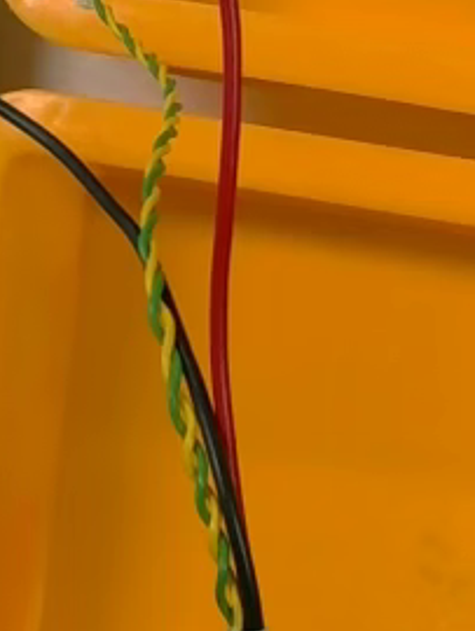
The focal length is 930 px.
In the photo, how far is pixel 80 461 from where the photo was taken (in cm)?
30.6

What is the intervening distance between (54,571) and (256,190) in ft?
0.533

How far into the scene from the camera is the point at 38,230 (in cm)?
25.9

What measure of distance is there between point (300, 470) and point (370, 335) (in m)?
0.050

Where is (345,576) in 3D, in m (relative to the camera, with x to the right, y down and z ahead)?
(0.035, 0.086, 0.300)

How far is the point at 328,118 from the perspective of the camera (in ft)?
0.901

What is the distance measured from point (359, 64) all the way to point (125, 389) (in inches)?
5.33

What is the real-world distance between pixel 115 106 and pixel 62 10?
0.026m

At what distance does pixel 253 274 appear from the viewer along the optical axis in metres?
0.291

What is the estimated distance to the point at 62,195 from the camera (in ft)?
0.885

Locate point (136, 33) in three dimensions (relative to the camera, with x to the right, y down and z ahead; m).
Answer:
(-0.024, -0.066, 0.220)

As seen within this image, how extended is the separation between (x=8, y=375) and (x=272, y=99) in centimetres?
11.1

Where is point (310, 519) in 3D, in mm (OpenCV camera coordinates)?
(24, 67, 299)

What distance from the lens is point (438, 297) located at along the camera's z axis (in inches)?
11.16

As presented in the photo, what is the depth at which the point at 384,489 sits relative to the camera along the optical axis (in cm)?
29.4

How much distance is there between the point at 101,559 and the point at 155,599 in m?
0.023

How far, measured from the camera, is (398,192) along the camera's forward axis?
0.218 m

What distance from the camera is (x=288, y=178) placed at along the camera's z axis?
22.0 cm
